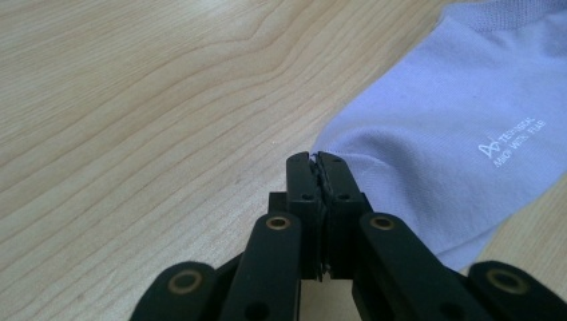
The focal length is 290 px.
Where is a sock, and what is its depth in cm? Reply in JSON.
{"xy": [447, 137], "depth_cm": 10.9}
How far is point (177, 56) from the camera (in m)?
0.148
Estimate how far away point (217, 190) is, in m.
0.122
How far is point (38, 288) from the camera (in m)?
0.103
